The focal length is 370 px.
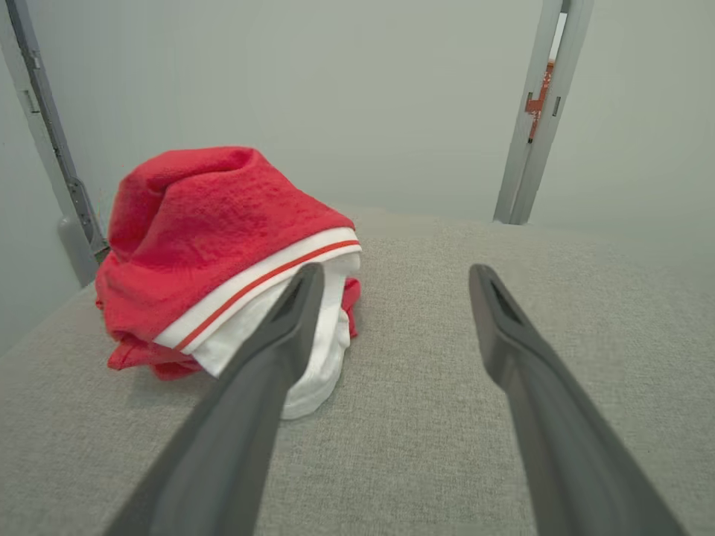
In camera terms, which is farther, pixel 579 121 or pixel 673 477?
pixel 579 121

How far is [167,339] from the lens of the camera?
203mm

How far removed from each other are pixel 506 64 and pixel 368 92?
254 millimetres

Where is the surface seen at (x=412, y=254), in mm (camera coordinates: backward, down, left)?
(-375, -15, -57)

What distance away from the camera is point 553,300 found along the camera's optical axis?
0.313m

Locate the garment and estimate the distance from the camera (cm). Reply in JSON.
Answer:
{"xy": [208, 246], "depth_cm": 21.0}

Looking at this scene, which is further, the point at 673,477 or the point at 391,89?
the point at 391,89

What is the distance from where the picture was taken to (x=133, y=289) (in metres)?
0.209

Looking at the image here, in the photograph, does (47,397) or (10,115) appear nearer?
(47,397)

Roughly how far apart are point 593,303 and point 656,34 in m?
0.570

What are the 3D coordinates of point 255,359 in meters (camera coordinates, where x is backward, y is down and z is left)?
(-0.075, 0.018, 0.020)

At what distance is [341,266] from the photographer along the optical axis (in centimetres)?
24.1

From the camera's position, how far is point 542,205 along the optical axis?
742 mm

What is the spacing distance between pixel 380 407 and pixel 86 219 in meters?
1.002

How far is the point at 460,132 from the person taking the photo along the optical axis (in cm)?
68.7

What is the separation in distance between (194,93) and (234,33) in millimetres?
147

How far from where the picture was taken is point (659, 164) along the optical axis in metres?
0.649

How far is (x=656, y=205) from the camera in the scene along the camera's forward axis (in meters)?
0.690
